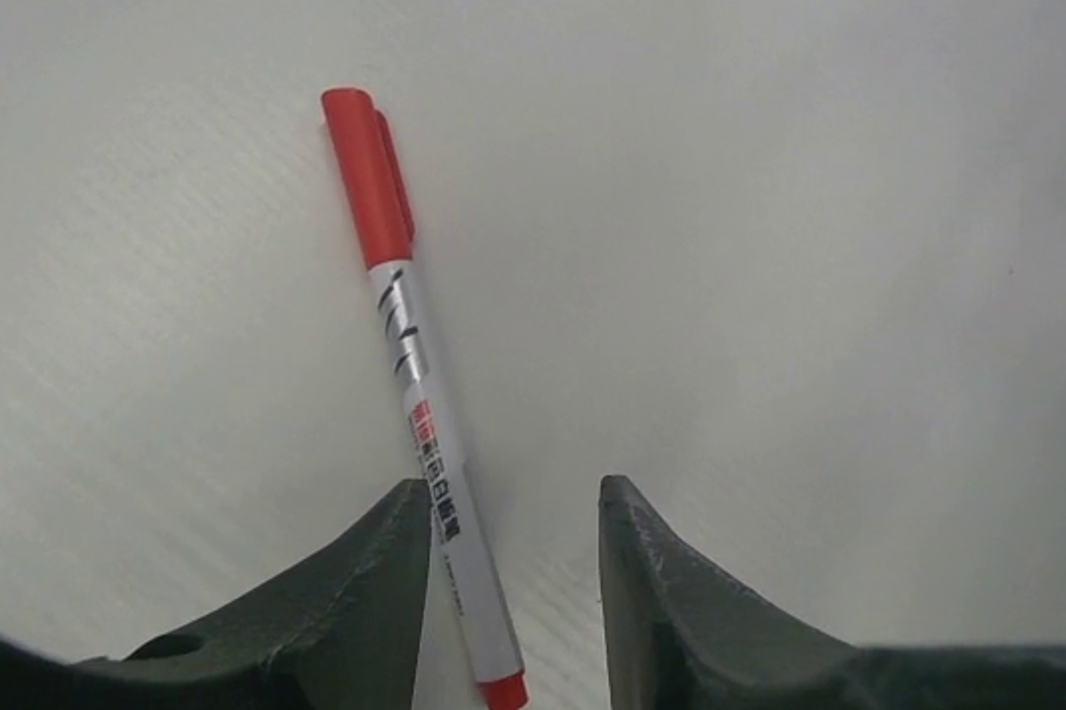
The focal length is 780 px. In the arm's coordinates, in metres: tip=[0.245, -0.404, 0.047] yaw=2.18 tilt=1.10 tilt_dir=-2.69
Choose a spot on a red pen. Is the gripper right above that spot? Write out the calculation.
Red pen: at (422, 396)
Spot straight below the gripper: (482, 502)
Offset right in the image ≈ -0.015 m
Offset up in the image ≈ 0.023 m
Image right, in the arm's axes = (cos(yaw), sin(yaw)) = (cos(2.18), sin(2.18)) = (-0.572, 0.820)
Image up, in the arm's axes = (-sin(yaw), cos(yaw)) = (-0.820, -0.572)
Move = offset right × image right + offset up × image up = -0.015 × (-0.572, 0.820) + 0.023 × (-0.820, -0.572) = (-0.010, -0.025) m
Target = tip + move = (0.245, -0.404) + (-0.010, -0.025) = (0.235, -0.429) m
Distance to move = √((-0.010)² + (-0.025)²) = 0.027 m
Lined up (within 0.02 m)? 0.027 ≥ 0.02, so no
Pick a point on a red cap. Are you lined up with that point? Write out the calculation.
Red cap: at (370, 177)
Spot straight below the gripper: (482, 502)
Offset right in the image ≈ -0.029 m
Offset up in the image ≈ 0.070 m
Image right, in the arm's axes = (cos(yaw), sin(yaw)) = (cos(2.18), sin(2.18)) = (-0.572, 0.820)
Image up, in the arm's axes = (-sin(yaw), cos(yaw)) = (-0.820, -0.572)
Move = offset right × image right + offset up × image up = -0.029 × (-0.572, 0.820) + 0.070 × (-0.820, -0.572) = (-0.041, -0.064) m
Target = tip + move = (0.245, -0.404) + (-0.041, -0.064) = (0.204, -0.468) m
Distance to move = √((-0.041)² + (-0.064)²) = 0.076 m
Lined up (within 0.02 m)? 0.076 ≥ 0.02, so no
